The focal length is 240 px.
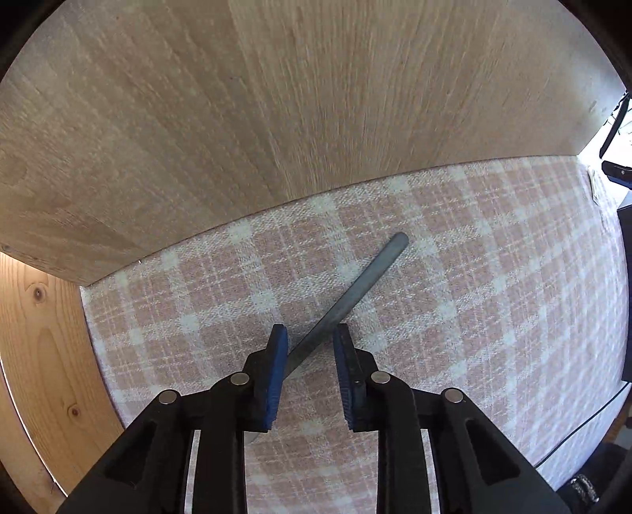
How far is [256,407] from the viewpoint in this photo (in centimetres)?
6.8

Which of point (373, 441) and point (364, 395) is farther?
point (373, 441)

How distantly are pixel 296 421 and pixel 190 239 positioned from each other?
0.425 ft

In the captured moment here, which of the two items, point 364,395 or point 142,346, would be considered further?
point 142,346

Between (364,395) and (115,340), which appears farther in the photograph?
(115,340)

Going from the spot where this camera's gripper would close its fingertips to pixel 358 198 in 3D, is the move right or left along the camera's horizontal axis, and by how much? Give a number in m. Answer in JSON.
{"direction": "right", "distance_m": 0.027}

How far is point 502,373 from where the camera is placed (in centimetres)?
12.6

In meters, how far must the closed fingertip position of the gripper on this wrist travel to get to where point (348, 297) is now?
0.027

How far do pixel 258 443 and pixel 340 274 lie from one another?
0.122 meters

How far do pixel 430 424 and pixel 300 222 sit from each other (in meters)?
0.119

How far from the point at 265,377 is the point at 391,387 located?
0.148ft

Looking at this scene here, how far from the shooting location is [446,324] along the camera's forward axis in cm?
13.4

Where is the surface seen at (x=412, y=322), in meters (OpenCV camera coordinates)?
(0.059, 0.032, 0.133)

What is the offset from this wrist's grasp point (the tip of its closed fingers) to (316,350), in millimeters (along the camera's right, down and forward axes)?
(2, 11, 1)

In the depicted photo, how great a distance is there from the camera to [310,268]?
0.135 metres

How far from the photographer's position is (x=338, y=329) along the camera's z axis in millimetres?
115

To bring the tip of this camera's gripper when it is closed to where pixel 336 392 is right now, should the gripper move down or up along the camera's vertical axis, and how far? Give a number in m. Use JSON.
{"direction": "down", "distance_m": 0.038}

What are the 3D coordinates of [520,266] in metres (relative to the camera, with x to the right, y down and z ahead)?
(0.158, -0.002, 0.134)

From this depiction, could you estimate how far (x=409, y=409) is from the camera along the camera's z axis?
62mm

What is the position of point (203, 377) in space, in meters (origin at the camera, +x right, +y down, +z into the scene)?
(-0.069, 0.069, 0.131)

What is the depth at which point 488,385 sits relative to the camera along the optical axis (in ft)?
0.414

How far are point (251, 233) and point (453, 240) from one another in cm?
12.6

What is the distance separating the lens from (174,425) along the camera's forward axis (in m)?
0.055

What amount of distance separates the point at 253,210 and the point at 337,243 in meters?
0.053

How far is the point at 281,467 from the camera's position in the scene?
122mm
